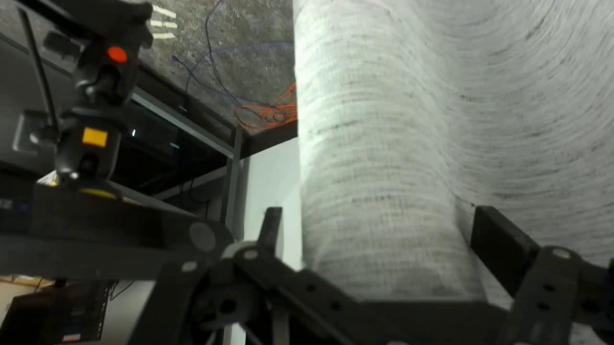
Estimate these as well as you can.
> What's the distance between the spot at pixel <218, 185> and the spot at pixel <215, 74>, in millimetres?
695 mm
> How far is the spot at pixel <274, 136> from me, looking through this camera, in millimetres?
2341 mm
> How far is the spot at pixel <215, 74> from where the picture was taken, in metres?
2.001 m
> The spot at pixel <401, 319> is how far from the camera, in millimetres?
89 mm
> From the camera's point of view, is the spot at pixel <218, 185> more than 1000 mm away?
Yes
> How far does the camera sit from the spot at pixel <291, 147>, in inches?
86.8 in
